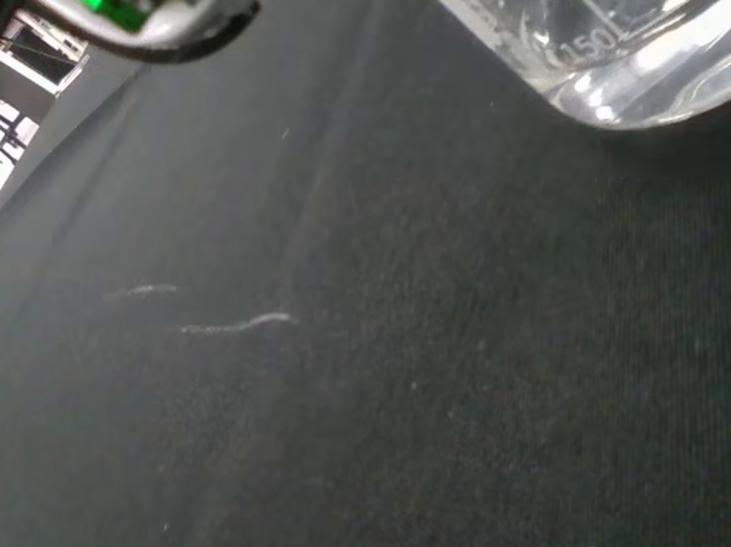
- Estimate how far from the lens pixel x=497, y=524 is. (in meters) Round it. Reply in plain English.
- Pixel x=497, y=524 has a depth from the camera of 0.12 meters.
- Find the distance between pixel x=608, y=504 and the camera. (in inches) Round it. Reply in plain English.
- The camera sees pixel x=608, y=504 at a depth of 4 inches.
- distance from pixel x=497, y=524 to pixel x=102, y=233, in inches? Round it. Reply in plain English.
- A string stretched from pixel x=497, y=524 to pixel x=102, y=233 would measure 11 inches.
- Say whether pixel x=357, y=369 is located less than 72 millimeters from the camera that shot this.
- No.
